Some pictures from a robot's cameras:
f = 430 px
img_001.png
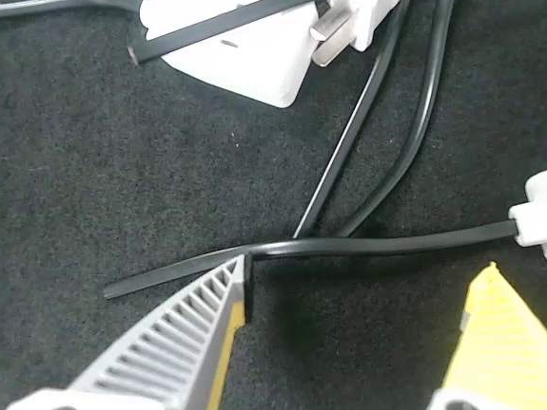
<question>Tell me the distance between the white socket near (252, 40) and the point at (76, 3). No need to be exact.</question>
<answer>75 mm</answer>
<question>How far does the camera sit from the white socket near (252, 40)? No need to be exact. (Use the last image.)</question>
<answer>127 mm</answer>
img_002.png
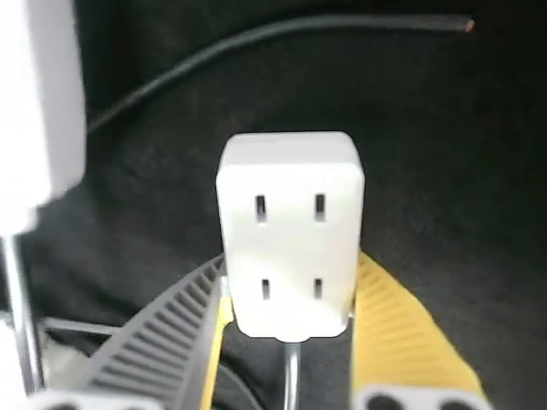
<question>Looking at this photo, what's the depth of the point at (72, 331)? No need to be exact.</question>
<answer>133 mm</answer>
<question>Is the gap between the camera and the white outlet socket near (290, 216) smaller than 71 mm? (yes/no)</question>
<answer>no</answer>
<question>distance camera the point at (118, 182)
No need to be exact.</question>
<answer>114 mm</answer>
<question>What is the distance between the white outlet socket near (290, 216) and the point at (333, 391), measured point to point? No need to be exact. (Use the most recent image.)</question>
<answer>84 mm</answer>
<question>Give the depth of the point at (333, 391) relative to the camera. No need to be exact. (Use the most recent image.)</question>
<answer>147 mm</answer>
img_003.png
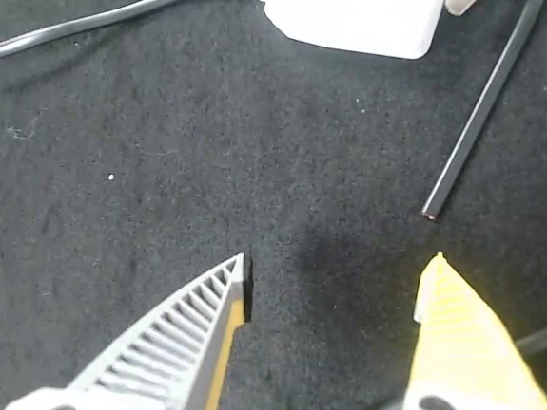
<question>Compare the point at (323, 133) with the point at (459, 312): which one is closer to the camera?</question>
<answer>the point at (459, 312)</answer>
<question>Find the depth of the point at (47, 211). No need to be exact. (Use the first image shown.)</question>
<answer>149 mm</answer>
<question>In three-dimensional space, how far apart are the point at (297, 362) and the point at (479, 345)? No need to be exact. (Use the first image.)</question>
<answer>59 mm</answer>
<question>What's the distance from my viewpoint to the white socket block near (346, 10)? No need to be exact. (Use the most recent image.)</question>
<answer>121 mm</answer>
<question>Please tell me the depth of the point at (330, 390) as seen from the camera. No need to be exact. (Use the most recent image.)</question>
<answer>133 mm</answer>
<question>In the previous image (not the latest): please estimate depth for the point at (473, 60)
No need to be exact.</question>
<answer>100 mm</answer>
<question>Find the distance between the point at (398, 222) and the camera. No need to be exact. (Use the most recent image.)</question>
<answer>131 mm</answer>
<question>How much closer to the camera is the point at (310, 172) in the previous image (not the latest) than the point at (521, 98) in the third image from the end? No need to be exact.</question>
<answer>51 mm</answer>
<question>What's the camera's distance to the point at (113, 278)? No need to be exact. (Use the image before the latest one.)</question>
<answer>127 mm</answer>
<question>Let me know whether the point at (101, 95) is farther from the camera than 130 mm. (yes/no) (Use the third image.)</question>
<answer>yes</answer>
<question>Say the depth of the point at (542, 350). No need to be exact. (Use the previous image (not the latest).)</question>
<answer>139 mm</answer>
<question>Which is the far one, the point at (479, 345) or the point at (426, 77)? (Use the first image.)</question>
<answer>the point at (426, 77)</answer>
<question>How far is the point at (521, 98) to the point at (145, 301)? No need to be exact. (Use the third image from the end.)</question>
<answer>136 mm</answer>
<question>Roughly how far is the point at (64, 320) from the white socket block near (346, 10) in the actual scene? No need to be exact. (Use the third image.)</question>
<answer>147 mm</answer>
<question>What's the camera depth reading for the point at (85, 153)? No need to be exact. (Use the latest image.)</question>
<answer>169 mm</answer>
